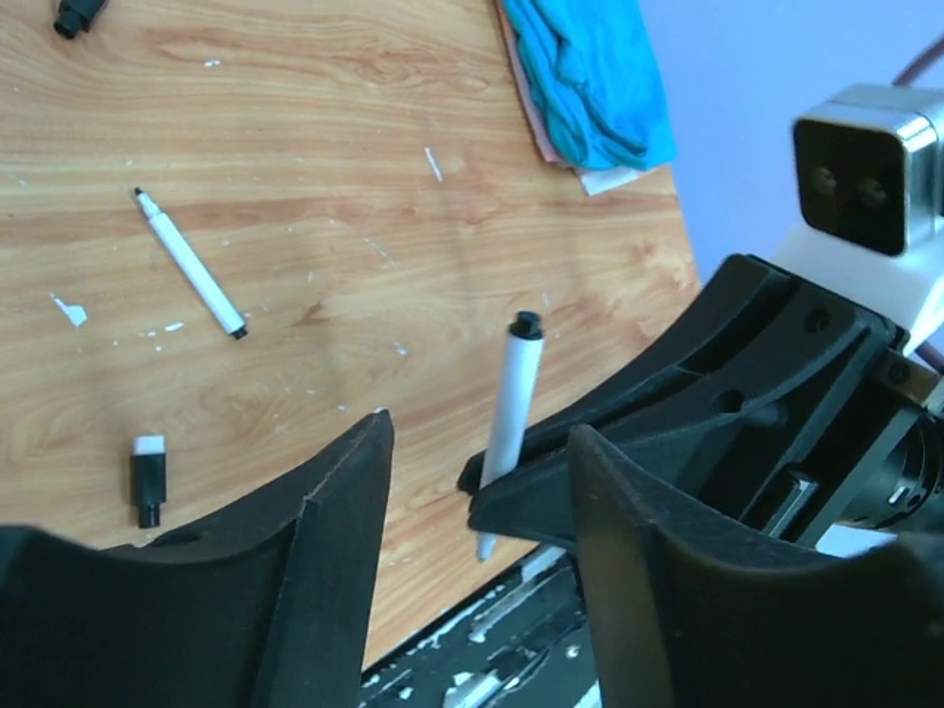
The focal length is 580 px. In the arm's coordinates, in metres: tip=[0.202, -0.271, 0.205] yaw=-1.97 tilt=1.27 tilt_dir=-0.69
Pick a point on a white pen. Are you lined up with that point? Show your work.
White pen: at (227, 316)
Where the gripper would land if it went straight down: (217, 469)
Error right in the picture ~ -0.009 m
Error up in the picture ~ 0.076 m
Picture right, in the arm's axes = (cos(yaw), sin(yaw)) = (cos(-1.97), sin(-1.97)) = (-0.389, -0.921)
Picture up, in the arm's axes = (-sin(yaw), cos(yaw)) = (0.921, -0.389)
Move = error right * picture right + error up * picture up = -0.009 * (-0.389, -0.921) + 0.076 * (0.921, -0.389) = (0.073, -0.021) m
Goal = tip + move = (0.202, -0.271) + (0.073, -0.021) = (0.275, -0.292) m
Length of the move = sqrt(0.073**2 + (-0.021)**2) = 0.076 m
Lined up (within 0.02 m)? 0.076 >= 0.02, so no
